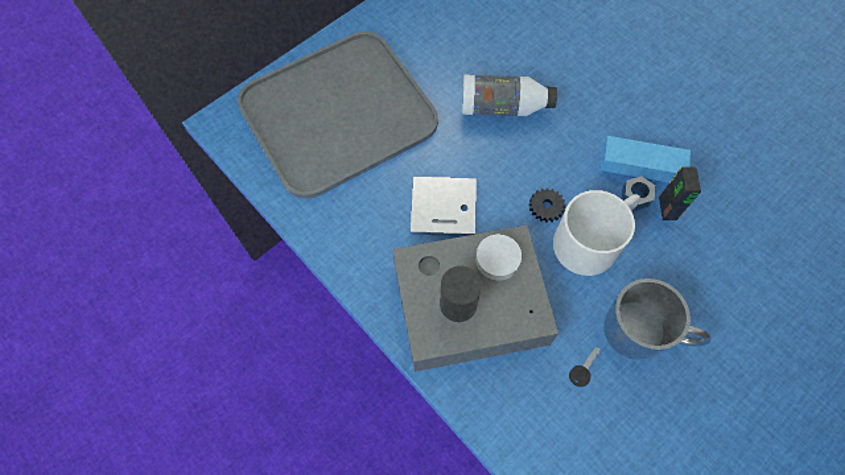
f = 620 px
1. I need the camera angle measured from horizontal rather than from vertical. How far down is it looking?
66°
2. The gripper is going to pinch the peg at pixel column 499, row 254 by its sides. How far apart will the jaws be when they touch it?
2 in
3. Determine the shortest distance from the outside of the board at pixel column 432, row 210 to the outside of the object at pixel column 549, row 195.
3 in
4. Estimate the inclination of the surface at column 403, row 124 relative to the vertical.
90°
